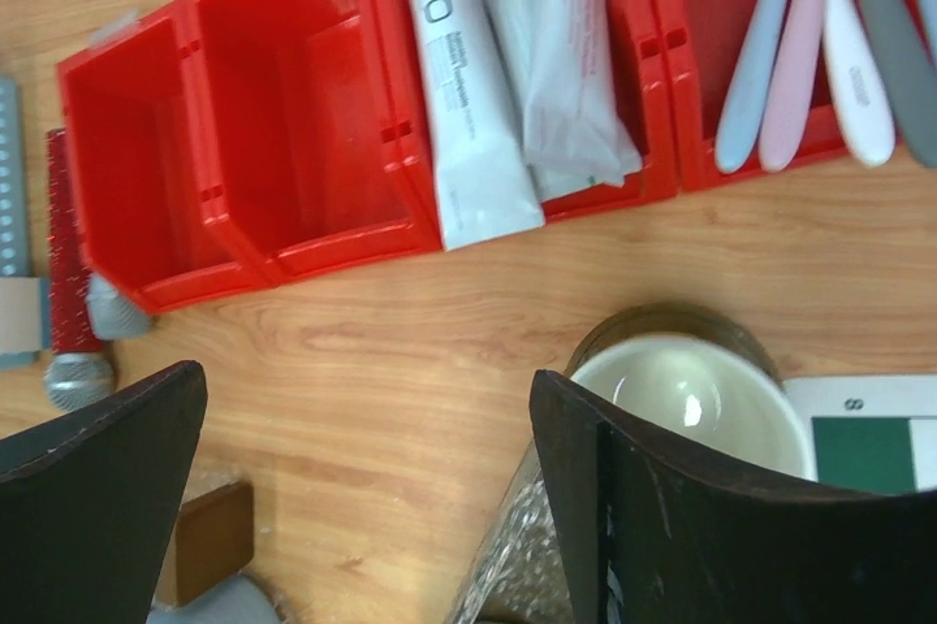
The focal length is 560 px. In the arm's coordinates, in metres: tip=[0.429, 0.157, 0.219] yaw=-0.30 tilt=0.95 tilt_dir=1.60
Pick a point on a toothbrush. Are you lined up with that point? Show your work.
Toothbrush: pixel (797, 57)
Going straight down, the gripper lands at: (520, 339)
Gap right in the image ≈ 0.127 m
Gap up in the image ≈ 0.122 m
Image right, in the arm's axes = (cos(yaw), sin(yaw)) = (cos(-0.30), sin(-0.30)) = (0.955, -0.296)
Image up, in the arm's axes = (-sin(yaw), cos(yaw)) = (0.296, 0.955)
Move = gap right × image right + gap up × image up = 0.127 × (0.955, -0.296) + 0.122 × (0.296, 0.955) = (0.157, 0.079) m
Target = tip + move = (0.429, 0.157) + (0.157, 0.079) = (0.586, 0.236) m
Length of the move = √(0.157² + 0.079²) = 0.176 m
Lined up (within 0.02 m)? 0.176 ≥ 0.02, so no
